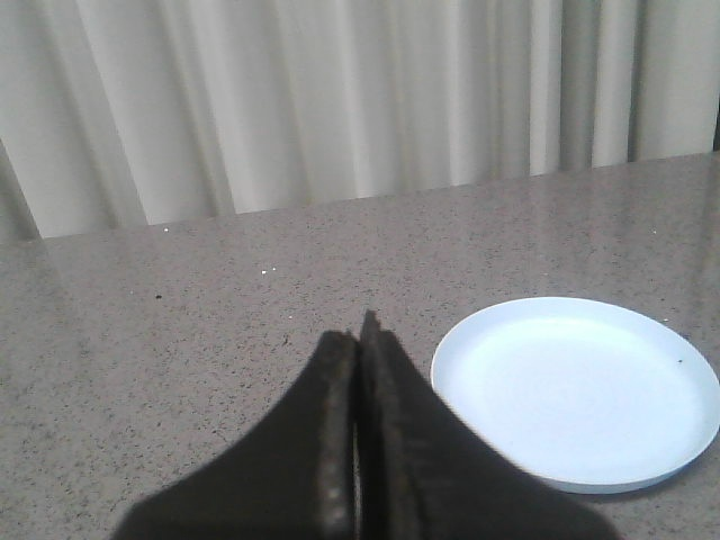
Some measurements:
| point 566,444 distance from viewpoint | 0.351 m |
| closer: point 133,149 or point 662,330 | point 662,330 |
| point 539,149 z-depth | 0.748 m |
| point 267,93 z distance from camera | 0.712 m |
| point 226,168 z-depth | 0.754 m |
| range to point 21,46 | 0.680 m |
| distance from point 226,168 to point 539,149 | 0.425 m |
